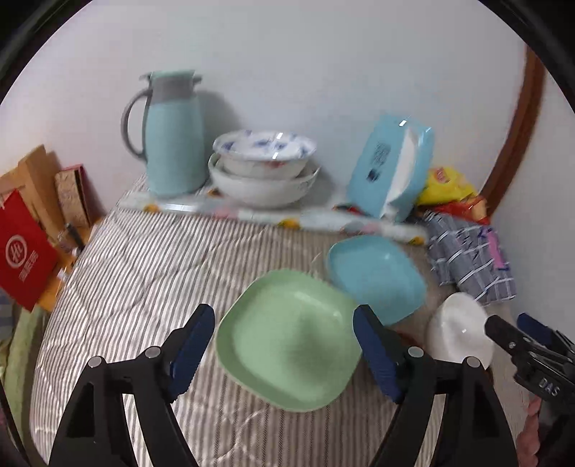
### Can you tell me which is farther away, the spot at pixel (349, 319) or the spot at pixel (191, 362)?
spot at pixel (349, 319)

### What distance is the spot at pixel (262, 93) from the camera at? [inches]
14.2

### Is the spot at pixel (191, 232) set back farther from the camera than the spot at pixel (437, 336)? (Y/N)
Y

